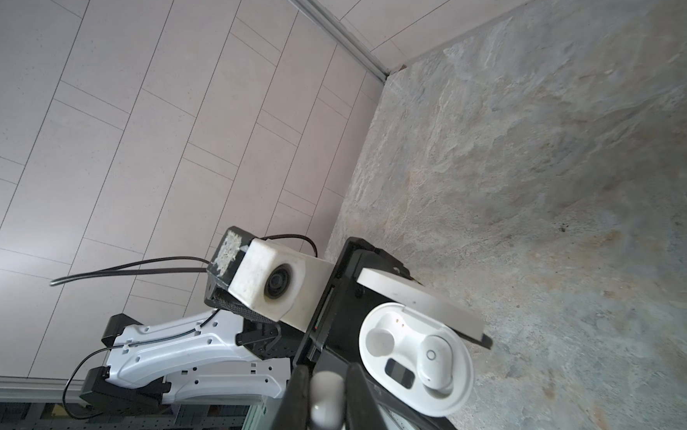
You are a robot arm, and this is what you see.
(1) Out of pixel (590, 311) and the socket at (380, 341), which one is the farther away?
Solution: Farther: pixel (590, 311)
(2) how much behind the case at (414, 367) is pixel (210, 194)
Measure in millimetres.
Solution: Close to 531mm.
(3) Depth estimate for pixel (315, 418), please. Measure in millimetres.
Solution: Looks like 71mm.
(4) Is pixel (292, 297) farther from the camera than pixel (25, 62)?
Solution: no
